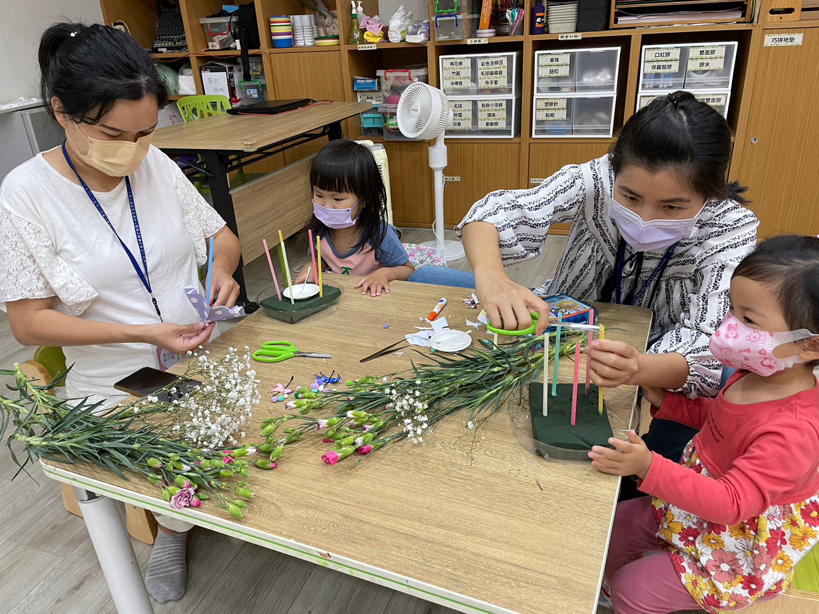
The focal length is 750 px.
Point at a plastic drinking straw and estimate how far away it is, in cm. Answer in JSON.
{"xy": [600, 387], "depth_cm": 99.8}
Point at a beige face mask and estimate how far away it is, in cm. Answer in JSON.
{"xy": [111, 152], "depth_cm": 121.1}
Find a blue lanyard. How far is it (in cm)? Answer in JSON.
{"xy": [116, 234], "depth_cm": 130.0}
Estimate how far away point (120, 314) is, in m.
1.33
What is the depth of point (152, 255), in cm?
135.4
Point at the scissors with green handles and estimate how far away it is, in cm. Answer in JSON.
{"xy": [535, 326], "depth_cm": 112.3}
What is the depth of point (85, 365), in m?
1.32
